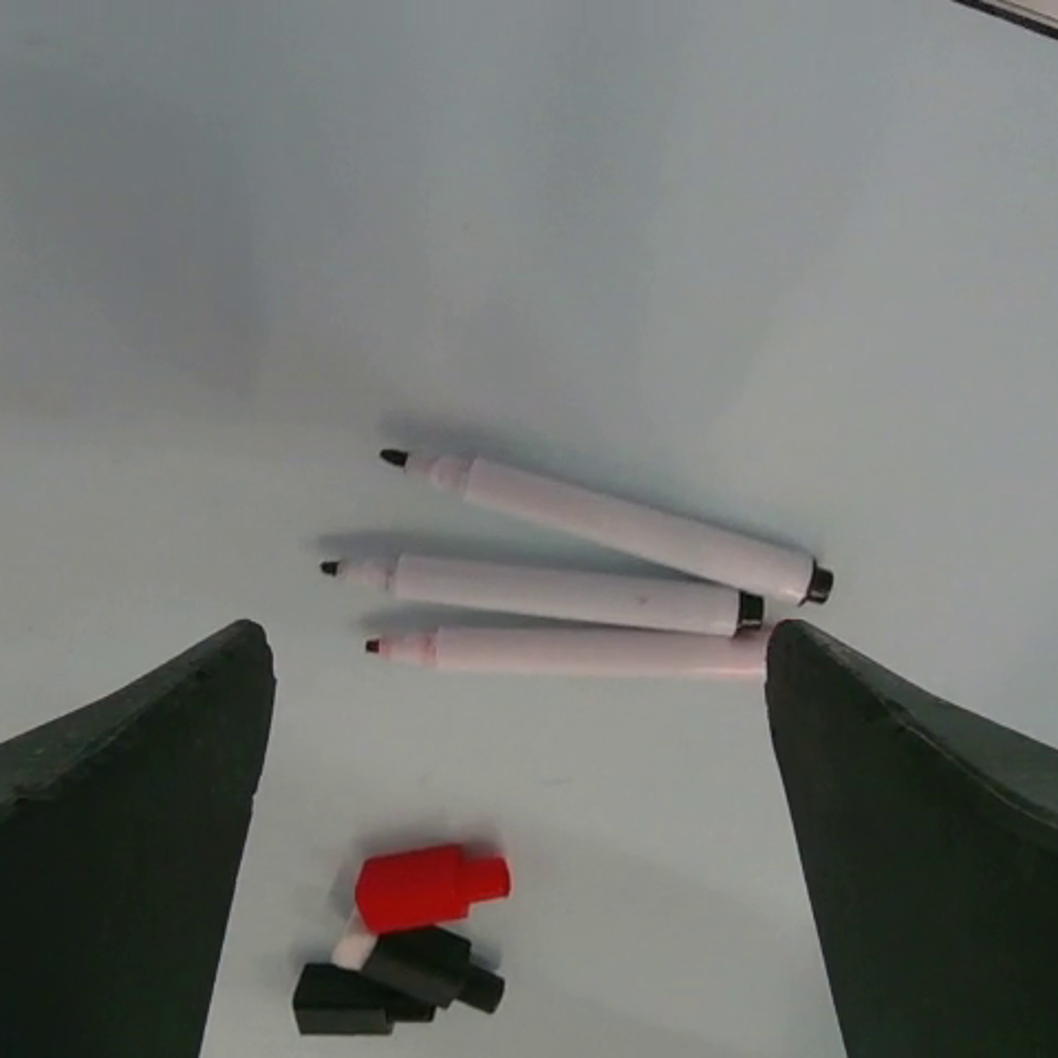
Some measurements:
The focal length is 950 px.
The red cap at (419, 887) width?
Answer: 1.6 cm.
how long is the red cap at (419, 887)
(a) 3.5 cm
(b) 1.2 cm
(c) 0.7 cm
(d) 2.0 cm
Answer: (a)
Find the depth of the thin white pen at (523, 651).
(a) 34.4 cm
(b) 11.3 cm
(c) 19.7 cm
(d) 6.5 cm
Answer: (c)
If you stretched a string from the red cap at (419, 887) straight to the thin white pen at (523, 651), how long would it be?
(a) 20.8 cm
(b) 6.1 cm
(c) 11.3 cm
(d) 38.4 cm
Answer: (b)
